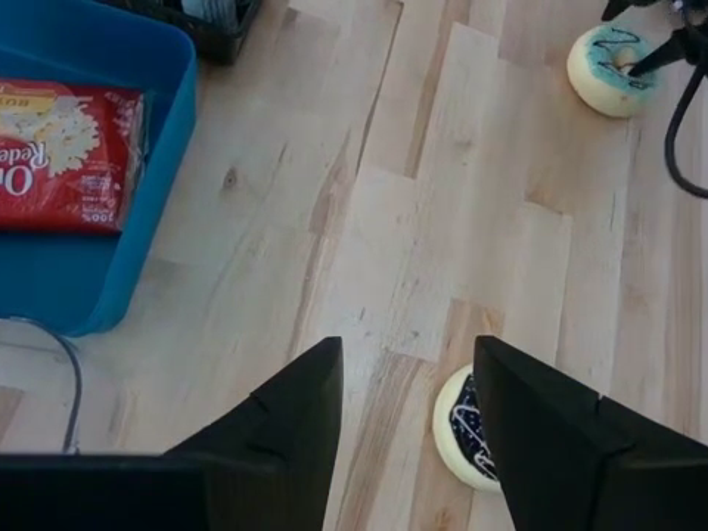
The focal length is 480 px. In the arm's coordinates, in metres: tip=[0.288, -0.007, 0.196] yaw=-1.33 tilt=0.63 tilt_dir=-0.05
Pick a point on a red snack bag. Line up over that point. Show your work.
Red snack bag: pixel (18, 149)
Spot straight below the gripper: (319, 379)
Gap right in the image ≈ -0.183 m
Gap up in the image ≈ 0.129 m
Image right, in the arm's axes = (cos(yaw), sin(yaw)) = (cos(-1.33), sin(-1.33)) = (0.238, -0.971)
Image up, in the arm's axes = (-sin(yaw), cos(yaw)) = (0.971, 0.238)
Move = gap right × image right + gap up × image up = -0.183 × (0.238, -0.971) + 0.129 × (0.971, 0.238) = (0.082, 0.208) m
New position = tip + move = (0.288, -0.007) + (0.082, 0.208) = (0.370, 0.201) m
Distance to move = √(0.082² + 0.208²) = 0.224 m
Lined up before moving (within 0.02 m)? 0.224 ≥ 0.02, so no
